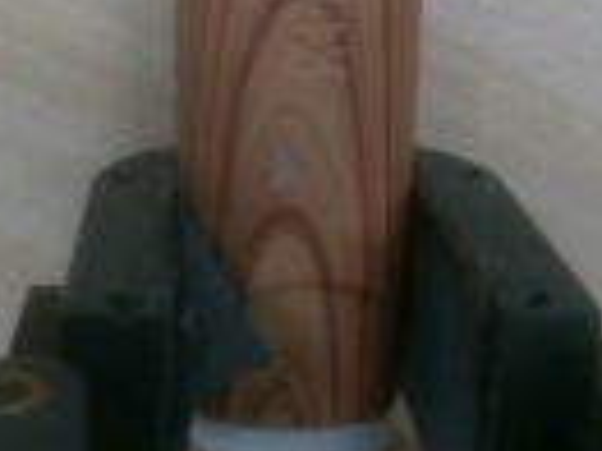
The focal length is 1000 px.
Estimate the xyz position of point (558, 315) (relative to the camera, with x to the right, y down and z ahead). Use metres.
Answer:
(0.018, 0.006, 0.075)

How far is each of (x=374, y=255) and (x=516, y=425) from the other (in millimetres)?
20

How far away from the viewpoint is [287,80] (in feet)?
0.280

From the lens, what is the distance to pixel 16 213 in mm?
116

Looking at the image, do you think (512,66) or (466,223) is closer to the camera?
(466,223)

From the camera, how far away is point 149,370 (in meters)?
0.075

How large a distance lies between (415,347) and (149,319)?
0.028 metres

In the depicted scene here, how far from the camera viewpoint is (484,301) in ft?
0.252

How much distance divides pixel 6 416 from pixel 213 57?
3.6 centimetres

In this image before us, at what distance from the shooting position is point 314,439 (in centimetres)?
9.3

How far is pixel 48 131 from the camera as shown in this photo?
114mm

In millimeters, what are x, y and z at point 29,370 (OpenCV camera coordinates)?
(-20, 11, 72)

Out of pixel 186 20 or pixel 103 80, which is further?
pixel 103 80

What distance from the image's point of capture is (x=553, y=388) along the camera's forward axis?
7.7 centimetres

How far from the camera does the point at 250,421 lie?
0.302ft

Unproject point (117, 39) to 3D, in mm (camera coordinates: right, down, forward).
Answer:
(-21, -21, 112)

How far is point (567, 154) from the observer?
0.119 metres

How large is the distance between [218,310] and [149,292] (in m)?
0.015

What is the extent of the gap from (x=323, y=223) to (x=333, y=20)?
0.69 inches
